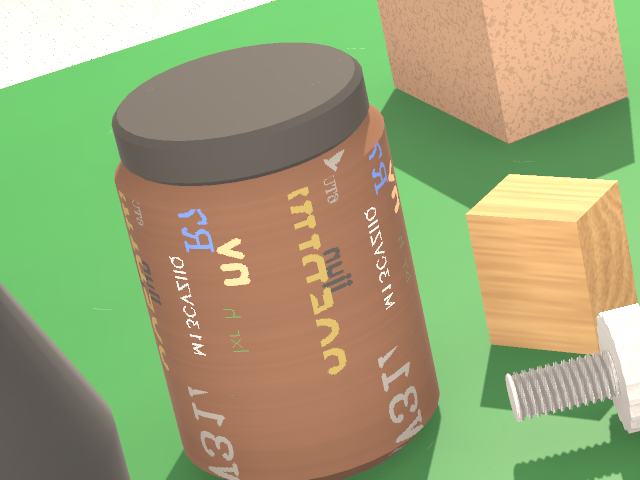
the jar seen at 275,263 distance from viewpoint:
73.8 cm
the bolt seen at 588,374 camera range:
75.7 cm
viewer distance to the block seen at 551,260:
80.9 cm
the spot at pixel 522,33 range from camera:
97.9 cm
the spot at pixel 385,204 depth:
75.7 cm
